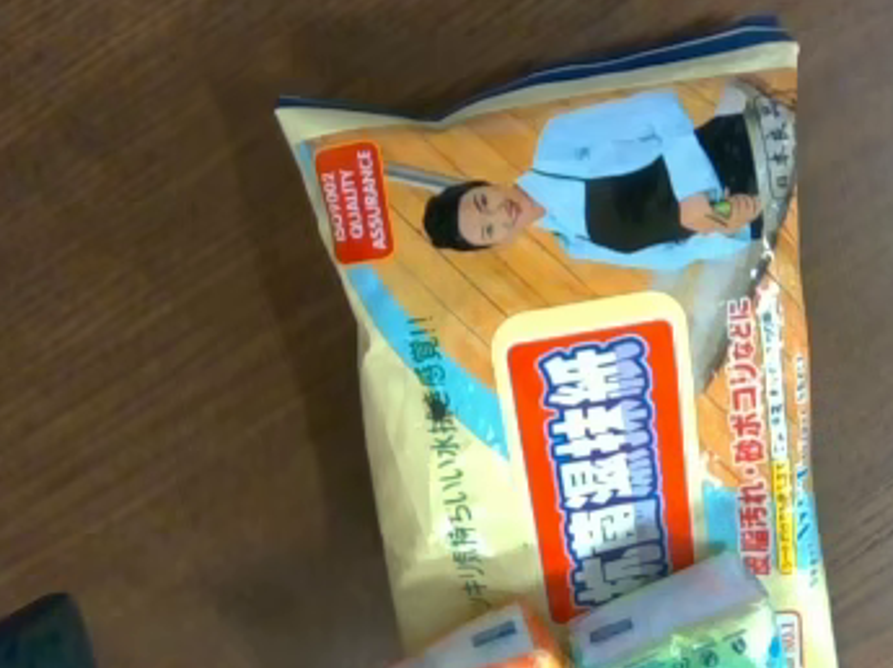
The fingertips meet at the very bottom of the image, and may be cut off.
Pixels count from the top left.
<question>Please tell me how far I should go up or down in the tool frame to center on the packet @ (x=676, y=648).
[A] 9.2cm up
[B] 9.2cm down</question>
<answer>[B] 9.2cm down</answer>
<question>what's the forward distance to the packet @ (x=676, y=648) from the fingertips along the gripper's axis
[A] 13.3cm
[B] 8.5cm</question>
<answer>[B] 8.5cm</answer>
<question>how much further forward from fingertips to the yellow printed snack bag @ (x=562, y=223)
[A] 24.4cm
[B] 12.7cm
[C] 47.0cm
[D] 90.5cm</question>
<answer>[B] 12.7cm</answer>
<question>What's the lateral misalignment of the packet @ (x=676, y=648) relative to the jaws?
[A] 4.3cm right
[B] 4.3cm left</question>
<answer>[A] 4.3cm right</answer>
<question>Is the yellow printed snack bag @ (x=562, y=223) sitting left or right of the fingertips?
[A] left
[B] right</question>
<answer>[B] right</answer>
